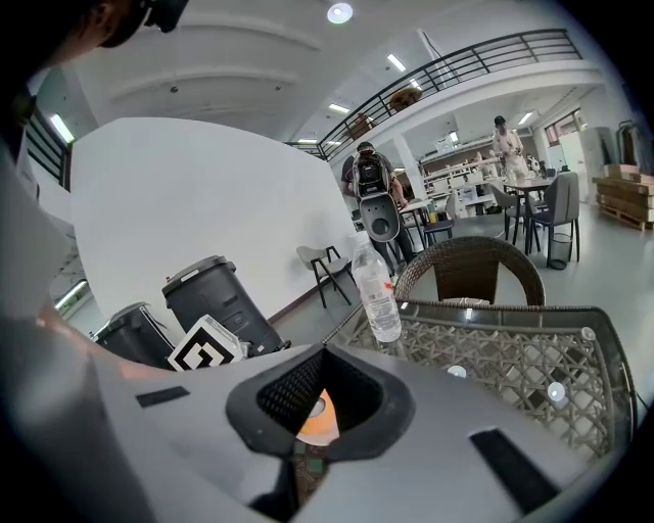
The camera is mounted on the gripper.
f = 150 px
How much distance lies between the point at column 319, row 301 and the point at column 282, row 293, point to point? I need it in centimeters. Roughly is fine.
49 cm
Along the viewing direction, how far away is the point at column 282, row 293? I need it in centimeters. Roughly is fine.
194 cm
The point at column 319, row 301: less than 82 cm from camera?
No
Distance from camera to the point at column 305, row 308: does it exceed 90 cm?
Yes
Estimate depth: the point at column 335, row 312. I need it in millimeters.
1642 mm
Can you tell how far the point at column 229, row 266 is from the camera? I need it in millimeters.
1041 mm
